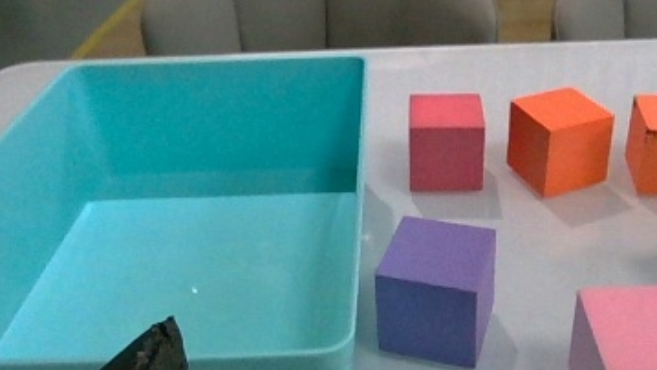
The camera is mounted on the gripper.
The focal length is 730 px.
(1) Which is horizontally closer to the left edge of the image, the pink cube at (x=648, y=367) or the purple cube at (x=434, y=275)?
Solution: the purple cube
(2) If a vertical line through the gripper splits the frame and I delete the piece lacking the pink cube at (x=648, y=367), is it the right or left piece that gets deleted?
Solution: left
(3) Would shoving the purple cube at (x=434, y=275) leftward bring it closer to the middle of the picture?
Solution: yes
